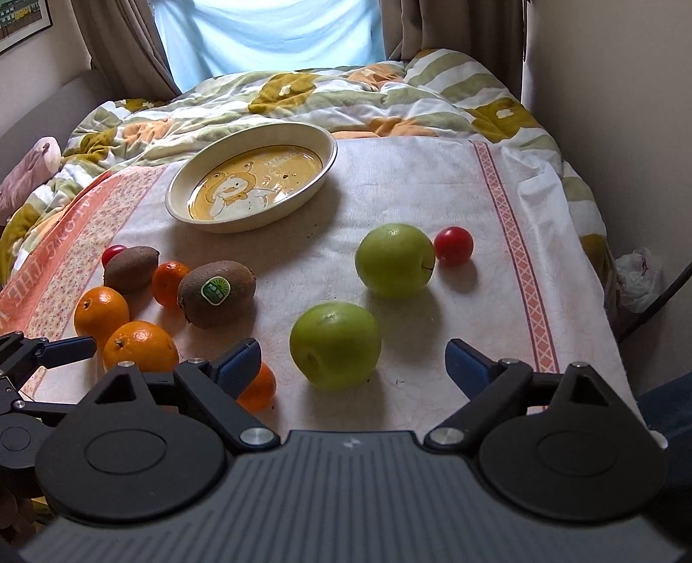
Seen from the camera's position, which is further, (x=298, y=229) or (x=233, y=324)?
(x=298, y=229)

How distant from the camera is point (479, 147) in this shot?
0.348 m

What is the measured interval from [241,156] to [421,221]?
25.5cm

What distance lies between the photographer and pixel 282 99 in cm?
94.1

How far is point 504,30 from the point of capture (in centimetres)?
95.8

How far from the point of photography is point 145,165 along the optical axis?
0.876m

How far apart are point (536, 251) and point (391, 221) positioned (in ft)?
0.445

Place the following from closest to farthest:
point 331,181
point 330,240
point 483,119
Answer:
point 330,240
point 331,181
point 483,119

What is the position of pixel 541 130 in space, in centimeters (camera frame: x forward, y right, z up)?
(62.2, 45.8, 32.2)

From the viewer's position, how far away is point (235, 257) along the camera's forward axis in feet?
0.934

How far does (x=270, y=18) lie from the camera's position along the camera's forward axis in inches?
46.61

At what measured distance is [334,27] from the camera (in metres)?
1.222

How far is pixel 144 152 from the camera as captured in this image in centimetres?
90.4

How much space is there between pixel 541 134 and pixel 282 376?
742 mm

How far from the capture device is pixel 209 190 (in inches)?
13.96

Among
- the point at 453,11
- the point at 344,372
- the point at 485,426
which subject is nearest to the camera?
the point at 485,426

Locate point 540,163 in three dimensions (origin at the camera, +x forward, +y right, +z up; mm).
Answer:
(302, 213, 115)

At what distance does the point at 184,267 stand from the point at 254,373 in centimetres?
16.7

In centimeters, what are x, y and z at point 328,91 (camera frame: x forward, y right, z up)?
(84.7, -6.1, 51.0)

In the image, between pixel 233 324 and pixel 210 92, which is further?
pixel 210 92

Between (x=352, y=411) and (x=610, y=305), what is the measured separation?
24.46 inches

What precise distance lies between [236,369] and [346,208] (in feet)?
0.741

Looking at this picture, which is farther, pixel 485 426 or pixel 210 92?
pixel 210 92
